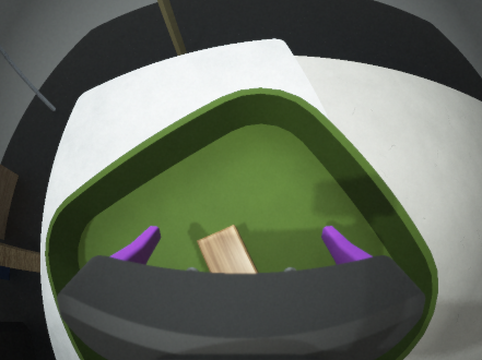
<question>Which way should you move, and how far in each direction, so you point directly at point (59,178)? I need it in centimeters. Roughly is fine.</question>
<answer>26 centimetres to the left, 1 centimetre up</answer>
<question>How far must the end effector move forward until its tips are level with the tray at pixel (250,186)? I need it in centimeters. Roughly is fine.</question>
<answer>about 5 centimetres</answer>
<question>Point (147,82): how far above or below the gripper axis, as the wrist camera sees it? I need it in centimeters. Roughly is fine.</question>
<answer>13 centimetres up</answer>
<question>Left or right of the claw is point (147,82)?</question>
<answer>left</answer>
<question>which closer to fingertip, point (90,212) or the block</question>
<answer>the block</answer>
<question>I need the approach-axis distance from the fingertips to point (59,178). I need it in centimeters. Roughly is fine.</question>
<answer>about 8 centimetres</answer>
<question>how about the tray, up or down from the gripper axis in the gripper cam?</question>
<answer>up</answer>
